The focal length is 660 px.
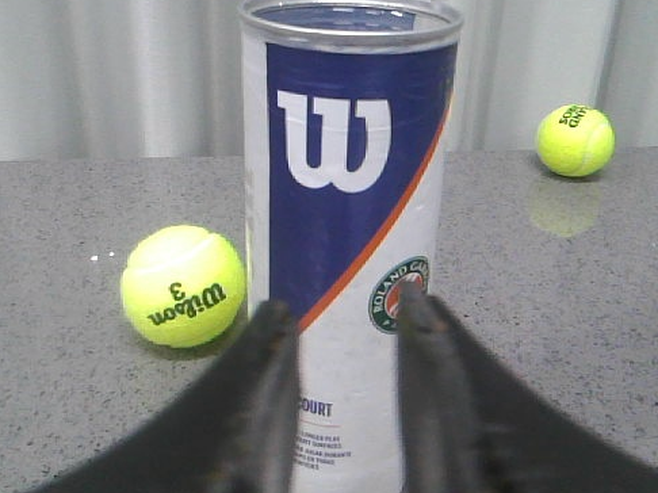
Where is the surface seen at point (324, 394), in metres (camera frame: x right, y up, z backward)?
(-0.002, -0.054, -0.251)

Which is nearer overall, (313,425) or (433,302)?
(433,302)

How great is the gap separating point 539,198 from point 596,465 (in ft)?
1.77

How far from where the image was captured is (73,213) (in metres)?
0.53

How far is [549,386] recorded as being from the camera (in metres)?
0.37

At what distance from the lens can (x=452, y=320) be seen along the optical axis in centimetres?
10.4

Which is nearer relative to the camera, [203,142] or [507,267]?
[507,267]

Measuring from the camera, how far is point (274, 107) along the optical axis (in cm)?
20.4

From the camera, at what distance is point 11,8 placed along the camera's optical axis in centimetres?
56.2

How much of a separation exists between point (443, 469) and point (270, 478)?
0.02 metres

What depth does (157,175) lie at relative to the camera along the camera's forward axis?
0.60m

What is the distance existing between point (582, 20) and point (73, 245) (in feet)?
1.64

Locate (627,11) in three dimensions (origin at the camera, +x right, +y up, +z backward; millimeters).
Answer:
(292, 229, -630)

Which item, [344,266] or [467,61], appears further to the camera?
[467,61]

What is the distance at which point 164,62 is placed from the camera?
23.39 inches

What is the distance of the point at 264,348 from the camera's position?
0.10m

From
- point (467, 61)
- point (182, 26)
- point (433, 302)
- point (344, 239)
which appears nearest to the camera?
point (433, 302)

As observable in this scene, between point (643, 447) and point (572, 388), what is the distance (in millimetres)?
47

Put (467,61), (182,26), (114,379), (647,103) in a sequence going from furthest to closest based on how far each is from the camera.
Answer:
1. (647,103)
2. (467,61)
3. (182,26)
4. (114,379)

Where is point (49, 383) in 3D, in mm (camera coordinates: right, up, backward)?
(-148, -72, -365)

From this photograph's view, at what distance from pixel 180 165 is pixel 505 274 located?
12.49 inches

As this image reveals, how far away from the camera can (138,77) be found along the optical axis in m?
0.60

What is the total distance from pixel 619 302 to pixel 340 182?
1.007ft
